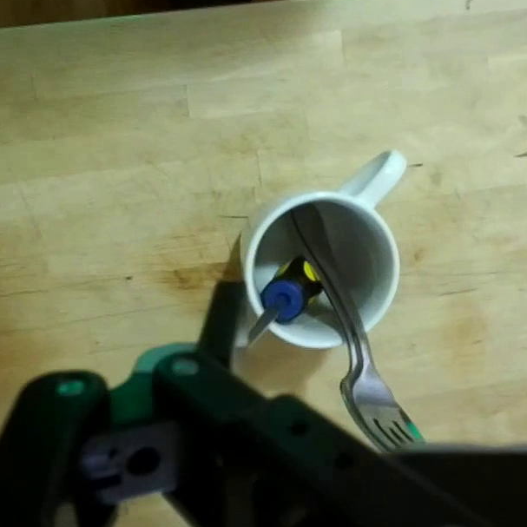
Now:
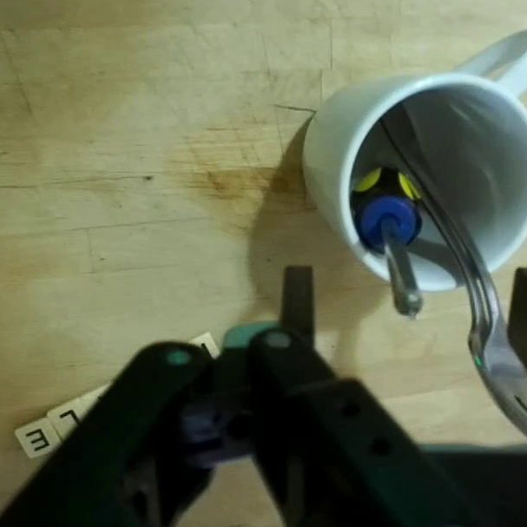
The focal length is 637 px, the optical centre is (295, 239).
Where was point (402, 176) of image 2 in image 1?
[307, 264]
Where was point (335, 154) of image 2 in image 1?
[246, 252]
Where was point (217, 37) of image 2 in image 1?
[173, 171]
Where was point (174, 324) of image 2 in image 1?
hidden
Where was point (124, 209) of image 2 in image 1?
[112, 303]
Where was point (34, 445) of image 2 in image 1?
hidden
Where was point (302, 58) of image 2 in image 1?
[238, 180]
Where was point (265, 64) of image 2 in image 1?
[210, 187]
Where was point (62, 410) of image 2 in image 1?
hidden
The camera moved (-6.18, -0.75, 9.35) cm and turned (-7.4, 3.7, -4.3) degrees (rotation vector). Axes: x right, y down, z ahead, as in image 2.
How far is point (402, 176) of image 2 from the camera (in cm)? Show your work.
In image 1: (307, 264)
Lens distortion: small
With the camera's turn undone = (307, 264) rotated by (7.4, -3.7, 4.3) degrees = (267, 181)
Disparity in x = 267 - 402 = -135 px
Pixels from centre = 267 - 295 = -28 px
Depth = (focal length * move right - pixels from centre * move ahead) / disparity = (637 * (-6.18) - (-28) * 9.35) / (-135) = (-3936.66 - (-261.8)) / (-135) = -3674.86 / (-135) = 27.2 cm
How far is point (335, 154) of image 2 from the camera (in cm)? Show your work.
In image 1: (246, 252)
Lens distortion: small
With the camera's turn undone = (246, 252) rotated by (7.4, -3.7, 4.3) degrees = (206, 164)
Disparity in x = 206 - 335 = -129 px
Pixels from centre = 206 - 295 = -89 px
Depth = (focal length * move right - pixels from centre * move ahead) / disparity = (637 * (-6.18) - (-89) * 9.35) / (-129) = (-3936.66 - (-832.15)) / (-129) = -3104.51 / (-129) = 24.1 cm
